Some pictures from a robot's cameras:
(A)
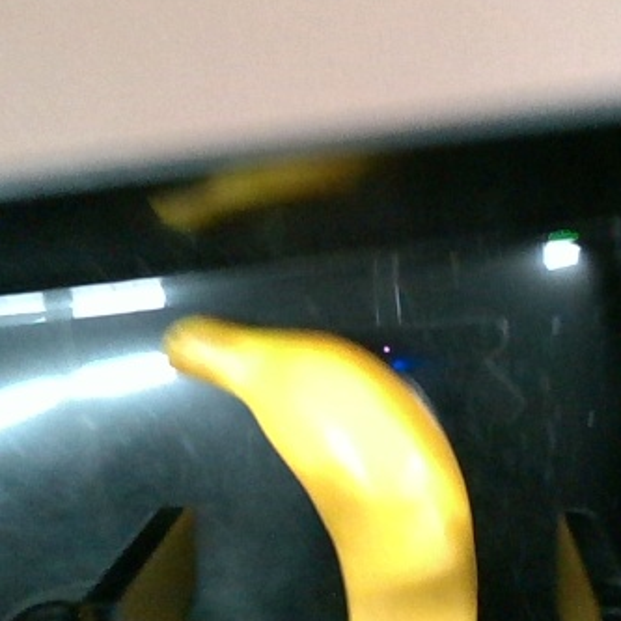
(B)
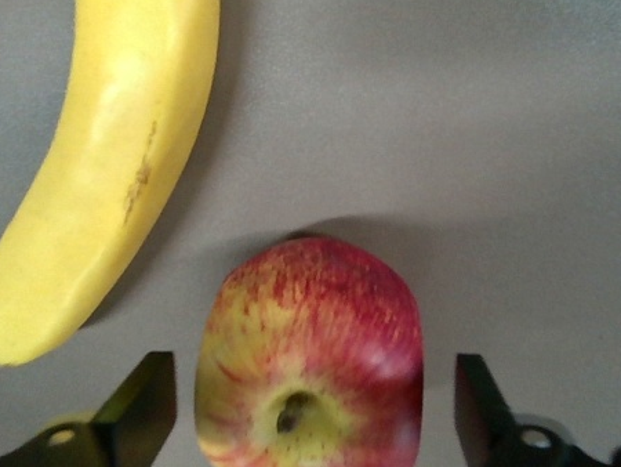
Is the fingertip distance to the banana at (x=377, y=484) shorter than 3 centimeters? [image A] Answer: yes
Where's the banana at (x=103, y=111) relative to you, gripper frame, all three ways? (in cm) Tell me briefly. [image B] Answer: 5.6 centimeters left, 8.4 centimeters up and 1.3 centimeters back in the gripper frame.
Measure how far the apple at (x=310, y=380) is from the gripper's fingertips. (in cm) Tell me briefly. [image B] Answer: Distance is 3.6 centimeters.
